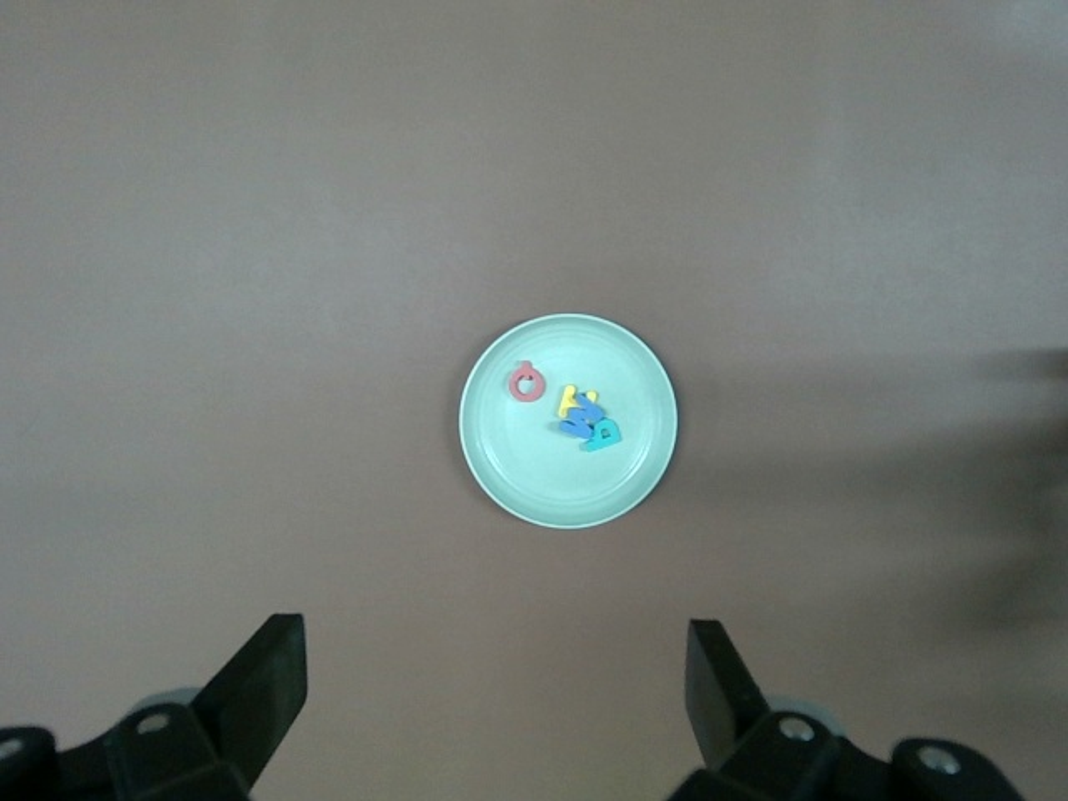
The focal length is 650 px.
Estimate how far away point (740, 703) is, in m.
0.115
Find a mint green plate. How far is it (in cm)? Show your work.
Location: (558, 484)
Opposite edges: (459, 421), (676, 421)
Size in the image = 676 - 459 = 217 px
Actual size: about 19.9 cm
Distance = focal length * actual size / size in the image = 650 * 19.9 / 217 = 59.6 cm
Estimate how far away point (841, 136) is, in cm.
58.7
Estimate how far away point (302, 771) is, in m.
0.665
